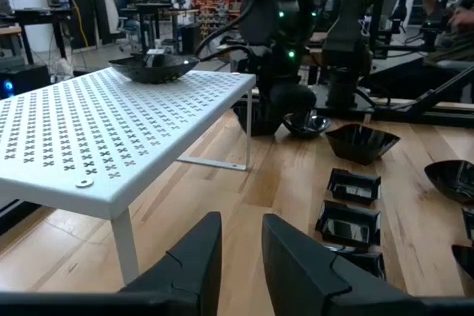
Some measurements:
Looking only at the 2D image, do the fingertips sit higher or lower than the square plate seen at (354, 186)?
lower

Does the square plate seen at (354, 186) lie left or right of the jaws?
right

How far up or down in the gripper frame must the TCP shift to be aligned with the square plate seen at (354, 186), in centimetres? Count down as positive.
+10.6

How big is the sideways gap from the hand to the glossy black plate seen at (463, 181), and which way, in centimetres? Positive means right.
+30.9

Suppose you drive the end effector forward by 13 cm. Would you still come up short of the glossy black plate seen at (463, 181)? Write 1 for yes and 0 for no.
1

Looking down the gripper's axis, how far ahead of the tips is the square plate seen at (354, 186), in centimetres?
30.1

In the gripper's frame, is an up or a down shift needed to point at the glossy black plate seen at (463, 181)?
down

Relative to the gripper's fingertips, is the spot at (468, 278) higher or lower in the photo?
lower

